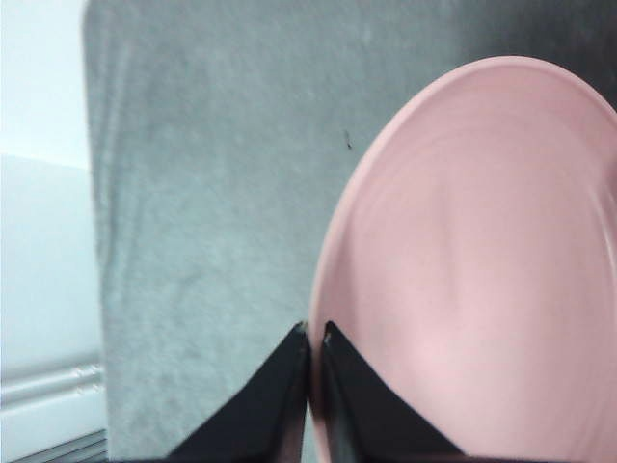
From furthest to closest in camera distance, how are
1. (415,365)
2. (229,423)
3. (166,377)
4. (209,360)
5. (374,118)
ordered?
(166,377) → (209,360) → (374,118) → (415,365) → (229,423)

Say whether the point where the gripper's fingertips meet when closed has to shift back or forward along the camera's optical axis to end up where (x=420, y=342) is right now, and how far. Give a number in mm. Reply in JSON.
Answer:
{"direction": "forward", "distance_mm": 30}

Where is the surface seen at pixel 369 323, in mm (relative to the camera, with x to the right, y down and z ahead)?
(17, 30, 142)

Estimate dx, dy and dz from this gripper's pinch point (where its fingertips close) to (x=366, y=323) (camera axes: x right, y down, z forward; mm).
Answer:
(15, 0, 18)

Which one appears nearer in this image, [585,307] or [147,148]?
[585,307]

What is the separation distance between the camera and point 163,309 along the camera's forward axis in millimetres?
477

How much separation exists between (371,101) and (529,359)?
9.50 inches

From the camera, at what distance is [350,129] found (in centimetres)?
36.6

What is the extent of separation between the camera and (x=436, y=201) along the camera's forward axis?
0.510 ft

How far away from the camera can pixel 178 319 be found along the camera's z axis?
0.464m

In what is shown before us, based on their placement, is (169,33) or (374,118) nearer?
(374,118)

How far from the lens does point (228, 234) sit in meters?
0.433

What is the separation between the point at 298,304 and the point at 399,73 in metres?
0.209

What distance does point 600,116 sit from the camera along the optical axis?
18.0cm

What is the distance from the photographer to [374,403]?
81 mm

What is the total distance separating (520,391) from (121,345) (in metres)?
0.458

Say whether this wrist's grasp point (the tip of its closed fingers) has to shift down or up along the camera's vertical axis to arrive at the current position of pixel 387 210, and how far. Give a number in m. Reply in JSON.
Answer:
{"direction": "up", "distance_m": 0.037}

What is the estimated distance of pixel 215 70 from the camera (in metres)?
0.451

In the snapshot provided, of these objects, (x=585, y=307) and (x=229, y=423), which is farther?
(x=585, y=307)

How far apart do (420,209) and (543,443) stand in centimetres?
11.5

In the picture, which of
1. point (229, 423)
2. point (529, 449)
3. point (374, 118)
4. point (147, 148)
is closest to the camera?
point (229, 423)

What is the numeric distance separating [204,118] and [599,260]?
378mm

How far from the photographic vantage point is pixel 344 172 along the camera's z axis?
36.8 centimetres

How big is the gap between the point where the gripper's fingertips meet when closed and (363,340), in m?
0.023

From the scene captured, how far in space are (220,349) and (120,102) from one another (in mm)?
324

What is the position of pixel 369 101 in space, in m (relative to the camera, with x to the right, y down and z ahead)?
(0.044, -0.106, 0.358)

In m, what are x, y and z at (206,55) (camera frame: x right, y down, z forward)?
(-0.114, -0.184, 0.458)
